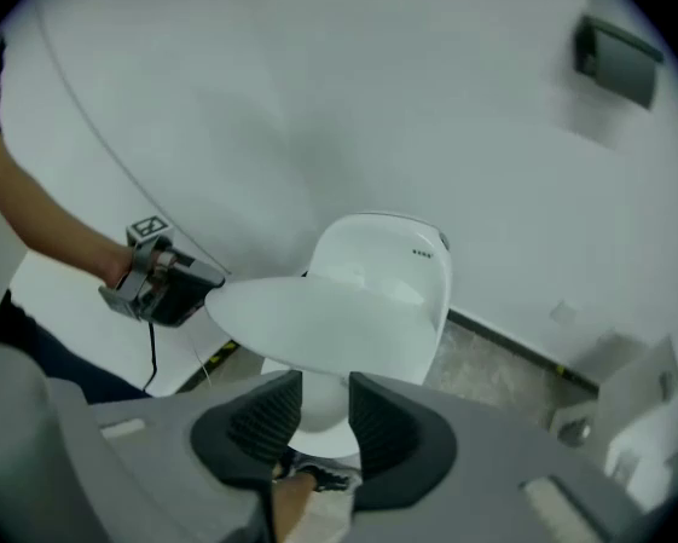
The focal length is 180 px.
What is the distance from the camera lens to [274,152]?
76.4cm

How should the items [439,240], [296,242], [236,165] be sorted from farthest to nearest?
[296,242] > [236,165] > [439,240]

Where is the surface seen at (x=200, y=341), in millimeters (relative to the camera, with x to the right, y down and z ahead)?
(-702, 353, 741)

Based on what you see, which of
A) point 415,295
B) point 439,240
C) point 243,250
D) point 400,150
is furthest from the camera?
point 243,250

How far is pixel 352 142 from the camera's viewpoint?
0.628 m

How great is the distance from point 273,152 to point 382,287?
789 millimetres

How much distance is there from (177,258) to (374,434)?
30.4 cm

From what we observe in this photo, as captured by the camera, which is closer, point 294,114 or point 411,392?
point 411,392

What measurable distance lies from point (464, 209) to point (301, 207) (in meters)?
0.790

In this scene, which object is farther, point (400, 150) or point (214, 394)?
point (400, 150)

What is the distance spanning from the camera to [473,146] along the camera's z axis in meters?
0.383

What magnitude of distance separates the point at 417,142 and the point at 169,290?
27.85 inches

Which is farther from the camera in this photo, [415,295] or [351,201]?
[351,201]

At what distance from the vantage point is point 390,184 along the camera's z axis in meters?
0.644

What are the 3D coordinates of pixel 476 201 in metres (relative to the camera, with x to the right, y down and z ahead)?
(0.416, -0.213, 0.467)

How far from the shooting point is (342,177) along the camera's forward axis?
76.7 cm

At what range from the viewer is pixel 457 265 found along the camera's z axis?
2.119ft

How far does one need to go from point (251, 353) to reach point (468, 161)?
3.990 ft

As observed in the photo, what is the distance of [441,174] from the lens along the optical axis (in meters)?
0.497

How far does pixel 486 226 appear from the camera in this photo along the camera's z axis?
487 millimetres

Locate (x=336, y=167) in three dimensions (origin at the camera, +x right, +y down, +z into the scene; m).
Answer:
(-0.006, -0.463, 0.756)

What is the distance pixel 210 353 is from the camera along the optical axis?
2.616 feet

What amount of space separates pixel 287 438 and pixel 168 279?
262mm
